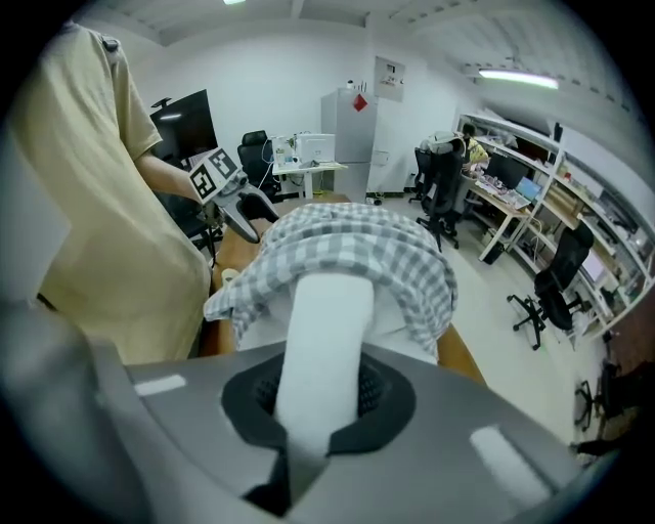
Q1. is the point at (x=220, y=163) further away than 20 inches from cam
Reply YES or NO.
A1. NO

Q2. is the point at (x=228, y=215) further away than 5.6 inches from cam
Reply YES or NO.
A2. YES

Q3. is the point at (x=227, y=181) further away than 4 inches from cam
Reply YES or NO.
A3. YES

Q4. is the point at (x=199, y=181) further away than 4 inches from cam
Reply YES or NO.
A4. YES

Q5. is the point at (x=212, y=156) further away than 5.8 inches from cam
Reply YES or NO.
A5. YES

